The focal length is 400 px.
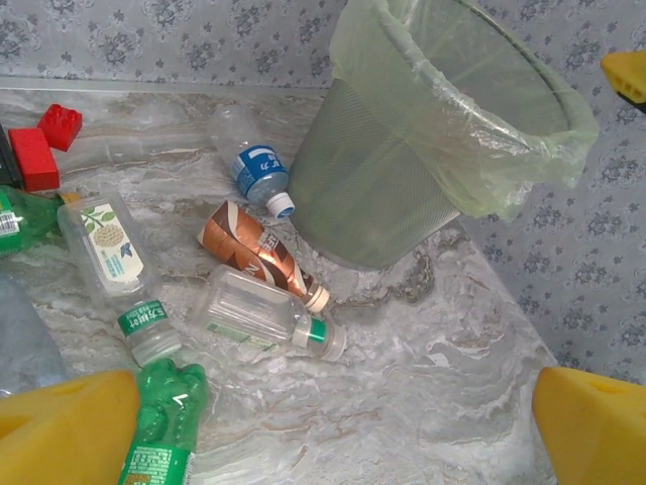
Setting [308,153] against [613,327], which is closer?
[308,153]

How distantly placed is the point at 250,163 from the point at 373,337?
27.0 cm

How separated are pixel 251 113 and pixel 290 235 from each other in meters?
0.23

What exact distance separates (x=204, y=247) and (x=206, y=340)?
112 millimetres

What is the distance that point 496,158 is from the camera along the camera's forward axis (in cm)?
33.3

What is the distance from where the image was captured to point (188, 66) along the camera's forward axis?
1.958 feet

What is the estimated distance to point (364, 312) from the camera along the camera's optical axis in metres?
0.52

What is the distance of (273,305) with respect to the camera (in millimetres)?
392

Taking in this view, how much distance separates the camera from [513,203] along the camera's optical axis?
375mm

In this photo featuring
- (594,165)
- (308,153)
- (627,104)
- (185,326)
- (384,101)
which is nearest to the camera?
(384,101)

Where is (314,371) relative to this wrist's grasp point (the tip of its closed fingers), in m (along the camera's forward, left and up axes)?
(0.353, 0.017, -0.109)

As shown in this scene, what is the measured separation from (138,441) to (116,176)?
0.989ft

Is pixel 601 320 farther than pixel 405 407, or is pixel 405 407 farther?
pixel 601 320

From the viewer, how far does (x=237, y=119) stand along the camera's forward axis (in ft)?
1.69

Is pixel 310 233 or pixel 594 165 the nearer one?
pixel 310 233

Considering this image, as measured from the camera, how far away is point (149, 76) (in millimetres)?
578

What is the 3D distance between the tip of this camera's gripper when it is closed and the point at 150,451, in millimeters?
261

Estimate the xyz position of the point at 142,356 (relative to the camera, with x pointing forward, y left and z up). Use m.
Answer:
(0.347, 0.163, -0.100)

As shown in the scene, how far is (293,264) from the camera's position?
0.46m

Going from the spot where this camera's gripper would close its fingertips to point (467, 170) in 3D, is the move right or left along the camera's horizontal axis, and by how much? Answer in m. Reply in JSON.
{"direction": "right", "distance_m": 0.123}

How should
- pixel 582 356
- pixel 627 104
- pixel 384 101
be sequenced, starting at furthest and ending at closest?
pixel 582 356
pixel 627 104
pixel 384 101

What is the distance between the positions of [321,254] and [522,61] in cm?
35.4

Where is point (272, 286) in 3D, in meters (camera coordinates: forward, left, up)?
(0.409, 0.058, -0.045)

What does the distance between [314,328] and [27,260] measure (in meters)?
0.28

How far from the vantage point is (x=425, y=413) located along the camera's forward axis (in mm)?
483

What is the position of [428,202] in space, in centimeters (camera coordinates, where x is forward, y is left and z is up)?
(42.3, -10.7, 4.3)

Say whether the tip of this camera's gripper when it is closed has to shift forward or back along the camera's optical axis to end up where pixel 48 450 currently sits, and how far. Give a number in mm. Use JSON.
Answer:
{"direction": "back", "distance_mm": 26}
